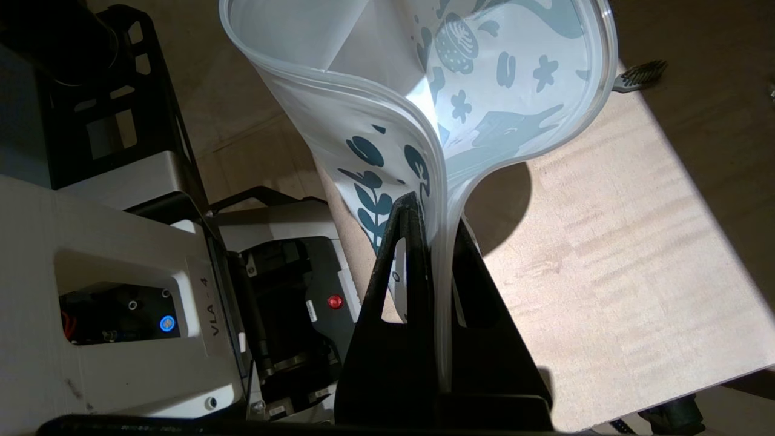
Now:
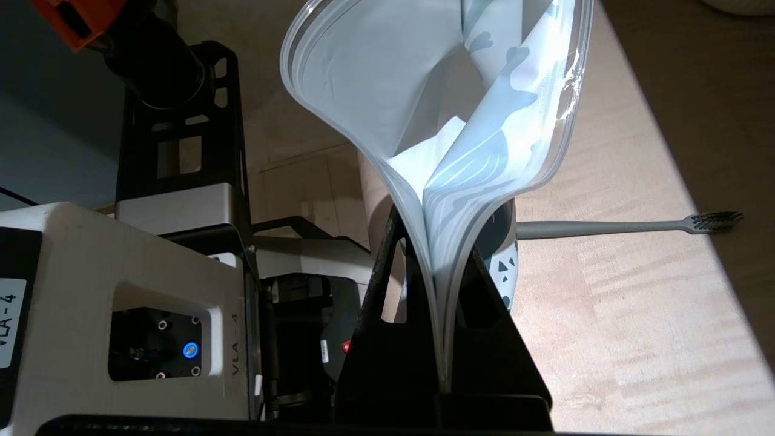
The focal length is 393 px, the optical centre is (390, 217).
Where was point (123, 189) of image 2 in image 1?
[58, 177]
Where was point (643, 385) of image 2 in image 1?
[595, 241]
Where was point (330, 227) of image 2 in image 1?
[295, 193]
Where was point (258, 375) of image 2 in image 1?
[241, 333]
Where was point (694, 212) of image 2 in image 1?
[623, 72]
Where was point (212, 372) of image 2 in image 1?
[189, 334]
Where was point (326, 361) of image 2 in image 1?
[314, 320]
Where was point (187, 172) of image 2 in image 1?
[125, 148]
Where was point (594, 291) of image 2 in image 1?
[538, 165]
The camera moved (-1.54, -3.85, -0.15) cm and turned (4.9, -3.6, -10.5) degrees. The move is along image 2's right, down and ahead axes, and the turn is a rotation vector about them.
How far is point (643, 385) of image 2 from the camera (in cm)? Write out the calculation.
In image 1: (595, 241)
Lens distortion: small
With the camera's turn undone = (595, 241) rotated by (-4.9, 3.6, 10.5) degrees = (619, 318)
Shift in y = 318 - 385 = -67 px
Pixels from centre = 318 - 217 = 101 px
Depth = (focal length · move down - pixels from centre · move ahead) / shift = (393 · (-3.85) - 101 · (-0.15)) / (-67) = (-1513.05 - (-15.15)) / (-67) = -1497.9 / (-67) = 22.4 cm
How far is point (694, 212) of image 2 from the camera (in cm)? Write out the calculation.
In image 1: (623, 72)
Lens distortion: small
With the camera's turn undone = (623, 72) rotated by (-4.9, 3.6, 10.5) degrees = (672, 151)
Shift in y = 151 - 212 = -61 px
Pixels from centre = 151 - 217 = -66 px
Depth = (focal length · move down - pixels from centre · move ahead) / shift = (393 · (-3.85) - (-66) · (-0.15)) / (-61) = (-1513.05 - 9.9) / (-61) = -1522.95 / (-61) = 25.0 cm
